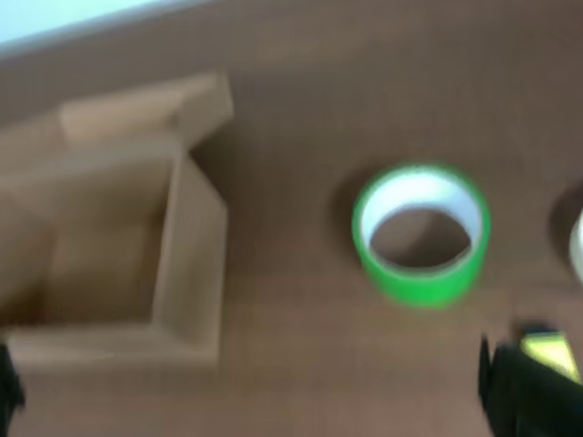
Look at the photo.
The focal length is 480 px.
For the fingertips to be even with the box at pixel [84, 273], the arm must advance 31 cm.
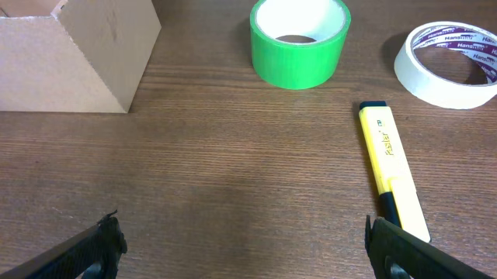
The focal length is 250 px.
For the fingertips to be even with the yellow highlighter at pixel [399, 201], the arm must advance 7 cm.
